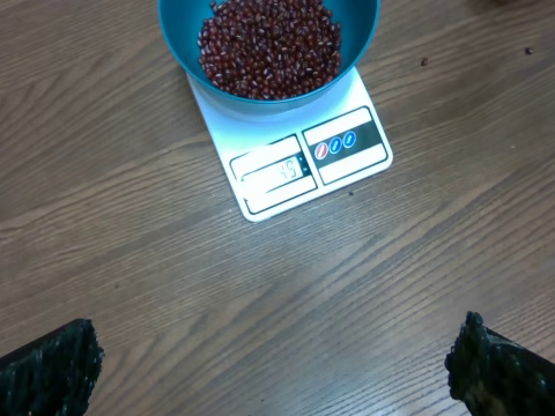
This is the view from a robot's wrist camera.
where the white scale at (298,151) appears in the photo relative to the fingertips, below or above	above
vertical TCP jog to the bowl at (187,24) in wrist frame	73 millimetres up
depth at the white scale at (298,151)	353 millimetres
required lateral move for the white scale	right
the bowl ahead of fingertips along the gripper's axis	282 millimetres
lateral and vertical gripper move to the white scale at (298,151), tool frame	15 millimetres right; 35 millimetres down
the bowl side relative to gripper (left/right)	left
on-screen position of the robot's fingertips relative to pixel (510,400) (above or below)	above
